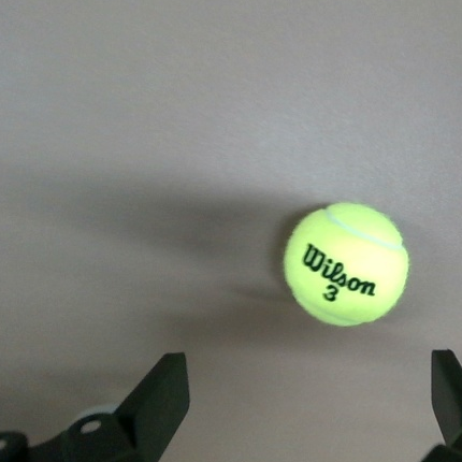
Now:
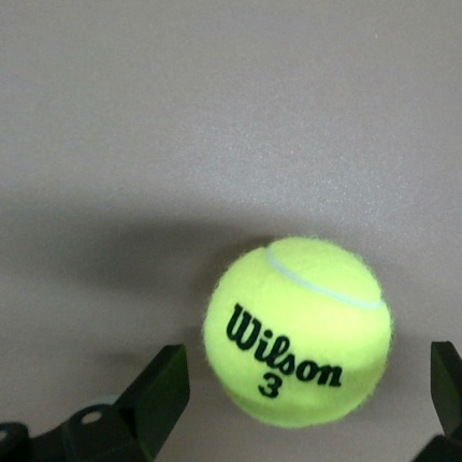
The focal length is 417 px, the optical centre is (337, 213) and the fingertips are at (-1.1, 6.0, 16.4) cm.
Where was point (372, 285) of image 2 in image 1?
[396, 234]
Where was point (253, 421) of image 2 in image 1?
[315, 322]
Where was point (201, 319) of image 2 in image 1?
[282, 255]
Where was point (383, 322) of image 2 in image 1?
[403, 259]
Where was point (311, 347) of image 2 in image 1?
[356, 270]
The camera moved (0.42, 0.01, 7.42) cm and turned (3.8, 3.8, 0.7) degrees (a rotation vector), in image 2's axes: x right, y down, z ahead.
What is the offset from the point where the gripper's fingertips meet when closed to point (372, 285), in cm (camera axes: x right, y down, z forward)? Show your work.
In image 1: (396, 234)
Lens distortion: small
With the camera's turn undone = (396, 234) rotated by (-3.8, -3.8, -0.7) degrees = (369, 261)
Disparity in y = 261 − 285 = -24 px
Pixels from centre = 261 − 213 = 48 px
Depth = (focal length × move down − pixels from centre × move ahead) ÷ disparity = (417 × 0.01 − 48 × 7.42) ÷ (-24) = (4.17 − 356.16) ÷ (-24) = -351.99 ÷ (-24) = 14.7 cm
Right of the camera = (x − centre x) × depth ÷ focal length = (372 − 337) × 14.7 ÷ 417 = 1.2 cm
Down from the camera = (y − centre y) × depth ÷ focal length = (285 − 213) × 14.7 ÷ 417 = 2.5 cm
Offset = (right, down, depth) − fingertips = (1.2, 2.5, 14.7) − (-1.1, 6.0, 16.4) = (2.3, -3.5, -1.7) cm
Between the fingers? no
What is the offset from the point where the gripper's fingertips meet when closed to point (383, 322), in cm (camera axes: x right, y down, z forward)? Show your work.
In image 1: (403, 259)
Lens distortion: small
With the camera's turn undone = (403, 259) rotated by (-3.8, -3.8, -0.7) degrees = (376, 286)
Disparity in y = 286 − 322 = -36 px
Pixels from centre = 286 − 213 = 73 px
Depth = (focal length × move down − pixels from centre × move ahead) ÷ disparity = (417 × 0.01 − 73 × 7.42) ÷ (-36) = (4.17 − 541.66) ÷ (-36) = -537.49 ÷ (-36) = 14.9 cm
Right of the camera = (x − centre x) × depth ÷ focal length = (383 − 337) × 14.9 ÷ 417 = 1.6 cm
Down from the camera = (y − centre y) × depth ÷ focal length = (322 − 213) × 14.9 ÷ 417 = 3.9 cm
Offset = (right, down, depth) − fingertips = (1.6, 3.9, 14.9) − (-1.1, 6.0, 16.4) = (2.7, -2.1, -1.5) cm
Between the fingers? no
